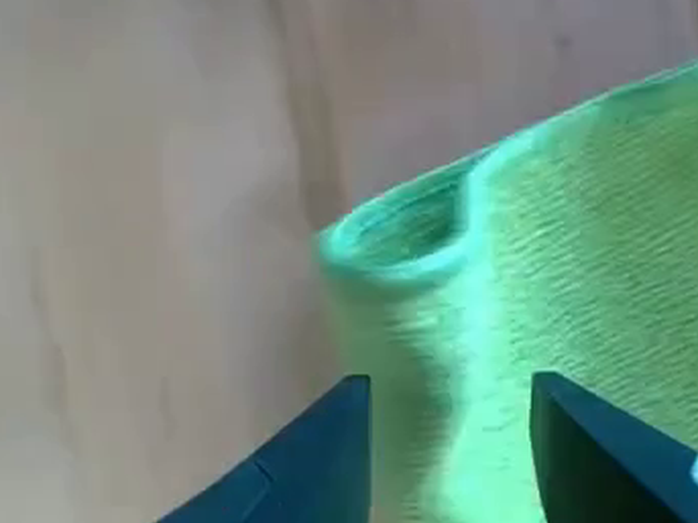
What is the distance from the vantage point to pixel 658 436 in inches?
3.06

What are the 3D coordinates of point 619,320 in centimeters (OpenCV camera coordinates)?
(6.1, 1.3, 14.4)

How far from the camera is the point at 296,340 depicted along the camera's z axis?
16.3 centimetres

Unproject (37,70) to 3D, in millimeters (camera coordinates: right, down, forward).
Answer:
(-78, -48, 174)

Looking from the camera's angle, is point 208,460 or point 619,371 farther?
point 208,460

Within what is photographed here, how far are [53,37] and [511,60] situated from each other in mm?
113

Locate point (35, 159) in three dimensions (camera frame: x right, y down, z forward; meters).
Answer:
(-0.080, -0.026, 0.176)

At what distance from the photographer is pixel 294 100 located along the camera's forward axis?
0.161m

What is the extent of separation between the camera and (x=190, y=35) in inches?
6.50

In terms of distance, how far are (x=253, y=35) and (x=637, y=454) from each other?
0.130 m

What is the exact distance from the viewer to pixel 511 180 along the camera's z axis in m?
0.145

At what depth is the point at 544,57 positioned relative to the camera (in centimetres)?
14.8

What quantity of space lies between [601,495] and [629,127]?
0.309 feet

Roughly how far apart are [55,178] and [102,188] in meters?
0.013

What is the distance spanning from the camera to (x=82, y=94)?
172 mm

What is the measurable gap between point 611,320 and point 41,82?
0.496 ft

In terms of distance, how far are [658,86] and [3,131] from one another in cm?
16.0

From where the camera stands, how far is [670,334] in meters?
0.141

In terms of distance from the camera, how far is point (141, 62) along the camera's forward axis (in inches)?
6.62

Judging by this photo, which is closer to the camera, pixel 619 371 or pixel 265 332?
pixel 619 371

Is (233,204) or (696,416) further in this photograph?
(233,204)
